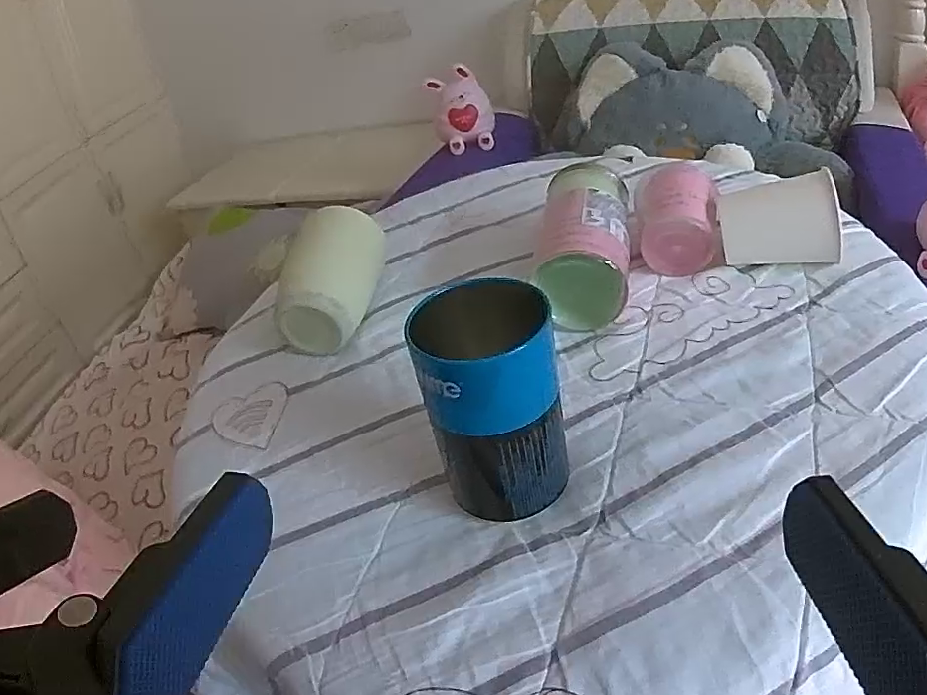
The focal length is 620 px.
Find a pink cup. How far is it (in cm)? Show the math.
Position in the image: (674, 217)
Edge pixels: (637, 222), (714, 217)
Span in the image = √((714 - 637)² + (222 - 217)²) = 77 px
Real span ≈ 5.7 cm
Depth = focal length × real span / span in the image = 620 × 5.7 / 77 = 45.9 cm
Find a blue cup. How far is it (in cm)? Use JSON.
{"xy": [491, 397], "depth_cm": 25.8}
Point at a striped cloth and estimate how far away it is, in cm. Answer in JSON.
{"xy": [734, 472], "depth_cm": 30.0}
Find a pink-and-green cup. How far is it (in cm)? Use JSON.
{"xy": [586, 247], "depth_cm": 39.5}
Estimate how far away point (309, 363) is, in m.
0.443
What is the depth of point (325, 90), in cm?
167.5
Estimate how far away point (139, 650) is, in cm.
6.0
